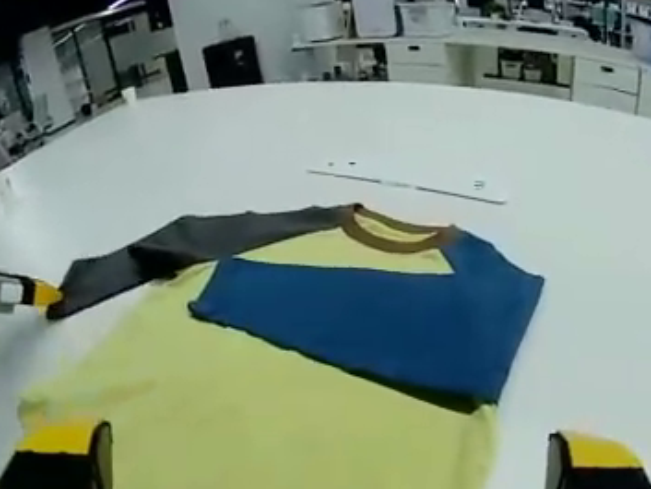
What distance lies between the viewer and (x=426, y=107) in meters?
0.781

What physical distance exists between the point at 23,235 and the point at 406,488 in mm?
800

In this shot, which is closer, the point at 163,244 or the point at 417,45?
the point at 163,244

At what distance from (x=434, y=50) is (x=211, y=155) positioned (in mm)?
1863

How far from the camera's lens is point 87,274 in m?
0.447

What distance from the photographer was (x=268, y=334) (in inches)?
12.66

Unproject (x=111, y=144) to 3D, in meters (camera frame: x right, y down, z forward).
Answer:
(-0.646, -0.304, 1.025)

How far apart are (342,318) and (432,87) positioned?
804mm

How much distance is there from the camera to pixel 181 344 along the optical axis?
32.9 centimetres

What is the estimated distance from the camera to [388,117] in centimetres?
75.8

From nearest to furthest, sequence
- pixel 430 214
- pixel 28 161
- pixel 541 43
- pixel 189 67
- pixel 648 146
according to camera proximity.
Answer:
pixel 430 214 < pixel 648 146 < pixel 28 161 < pixel 541 43 < pixel 189 67

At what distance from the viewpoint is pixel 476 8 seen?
14.583 ft

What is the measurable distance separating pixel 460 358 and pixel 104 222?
57.8cm

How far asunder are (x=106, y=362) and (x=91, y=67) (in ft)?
19.840

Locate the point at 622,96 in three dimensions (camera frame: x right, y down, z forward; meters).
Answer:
(1.632, -0.816, 1.566)

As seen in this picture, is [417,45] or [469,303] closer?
[469,303]

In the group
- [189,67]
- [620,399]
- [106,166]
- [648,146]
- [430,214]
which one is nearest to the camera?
[620,399]

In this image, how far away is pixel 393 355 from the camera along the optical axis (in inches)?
11.14

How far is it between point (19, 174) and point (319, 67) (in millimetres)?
2410

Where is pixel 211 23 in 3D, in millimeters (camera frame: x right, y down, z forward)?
(-922, -1804, 2699)

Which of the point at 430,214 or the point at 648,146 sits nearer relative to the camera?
the point at 430,214

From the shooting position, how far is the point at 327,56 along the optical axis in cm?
290.9

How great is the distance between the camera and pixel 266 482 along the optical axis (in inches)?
8.54
